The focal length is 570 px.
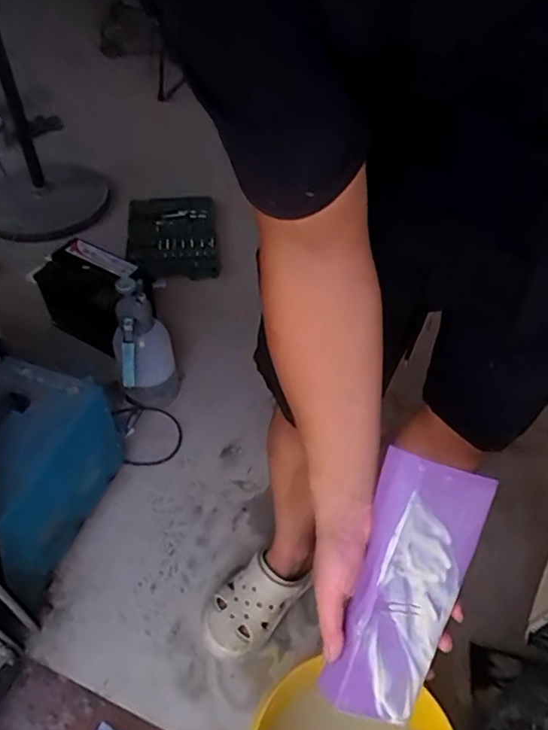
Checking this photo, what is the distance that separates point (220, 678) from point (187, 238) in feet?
3.784

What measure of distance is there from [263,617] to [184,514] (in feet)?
0.899

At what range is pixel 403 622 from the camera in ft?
1.593

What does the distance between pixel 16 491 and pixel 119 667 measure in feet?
1.140

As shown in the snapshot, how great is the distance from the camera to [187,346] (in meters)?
1.399

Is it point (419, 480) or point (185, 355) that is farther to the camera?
point (185, 355)

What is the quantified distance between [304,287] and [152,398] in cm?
90.5

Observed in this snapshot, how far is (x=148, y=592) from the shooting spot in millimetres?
1037

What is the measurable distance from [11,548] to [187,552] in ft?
1.063

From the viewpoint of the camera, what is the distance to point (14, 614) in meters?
0.910

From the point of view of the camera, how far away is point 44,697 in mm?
915

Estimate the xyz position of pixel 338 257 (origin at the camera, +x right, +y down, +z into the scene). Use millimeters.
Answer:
(50, -83, 438)

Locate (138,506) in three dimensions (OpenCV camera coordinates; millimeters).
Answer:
(-266, 278, 1122)

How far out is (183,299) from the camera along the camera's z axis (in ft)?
4.985

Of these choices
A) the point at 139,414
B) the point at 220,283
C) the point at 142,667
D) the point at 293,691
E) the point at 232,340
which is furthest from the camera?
the point at 220,283

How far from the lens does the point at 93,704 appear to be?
90.7 centimetres

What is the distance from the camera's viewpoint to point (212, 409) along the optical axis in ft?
4.237

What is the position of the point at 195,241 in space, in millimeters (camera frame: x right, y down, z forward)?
(-230, -362, 1665)

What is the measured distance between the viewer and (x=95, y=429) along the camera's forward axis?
1026 mm

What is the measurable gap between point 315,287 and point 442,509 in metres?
0.216

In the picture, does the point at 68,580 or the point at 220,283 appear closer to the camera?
the point at 68,580

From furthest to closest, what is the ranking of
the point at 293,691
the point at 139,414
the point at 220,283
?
the point at 220,283 → the point at 139,414 → the point at 293,691

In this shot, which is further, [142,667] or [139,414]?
[139,414]
